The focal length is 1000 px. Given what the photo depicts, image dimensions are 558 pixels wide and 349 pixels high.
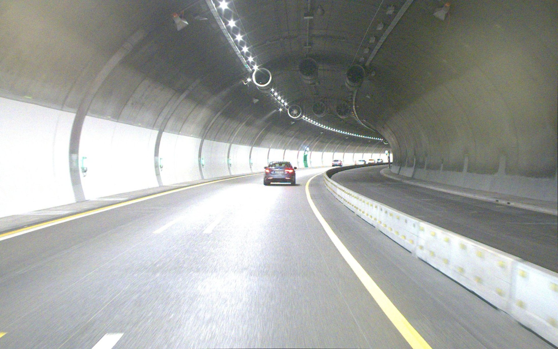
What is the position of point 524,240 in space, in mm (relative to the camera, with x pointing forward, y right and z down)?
(19168, 4760, 1325)

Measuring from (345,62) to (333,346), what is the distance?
5875 centimetres

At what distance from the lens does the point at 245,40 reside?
49.7 m

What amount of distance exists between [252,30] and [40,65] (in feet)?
73.7

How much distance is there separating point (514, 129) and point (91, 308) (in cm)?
3513

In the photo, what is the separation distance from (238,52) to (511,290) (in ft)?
144

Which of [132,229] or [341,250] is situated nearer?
[341,250]

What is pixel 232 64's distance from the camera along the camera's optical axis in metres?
55.8

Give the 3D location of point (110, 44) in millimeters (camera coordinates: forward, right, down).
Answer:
(31110, -5225, -3912)

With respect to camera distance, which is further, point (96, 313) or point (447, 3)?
point (447, 3)

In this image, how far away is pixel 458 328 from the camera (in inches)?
357

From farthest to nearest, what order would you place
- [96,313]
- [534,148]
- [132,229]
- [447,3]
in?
[534,148], [447,3], [132,229], [96,313]

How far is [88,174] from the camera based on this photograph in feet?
115

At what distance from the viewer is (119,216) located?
25.8m

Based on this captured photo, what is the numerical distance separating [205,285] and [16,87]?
575 inches

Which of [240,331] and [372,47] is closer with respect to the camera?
[240,331]

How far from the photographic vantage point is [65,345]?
317 inches

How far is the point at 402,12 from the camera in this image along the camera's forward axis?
135ft

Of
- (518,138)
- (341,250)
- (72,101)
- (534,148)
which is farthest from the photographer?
(518,138)

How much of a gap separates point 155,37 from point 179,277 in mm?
23773

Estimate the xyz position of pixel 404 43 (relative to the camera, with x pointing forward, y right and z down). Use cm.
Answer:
(4949, 631, -629)

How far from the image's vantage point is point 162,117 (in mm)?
50159

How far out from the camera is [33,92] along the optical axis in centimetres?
2665
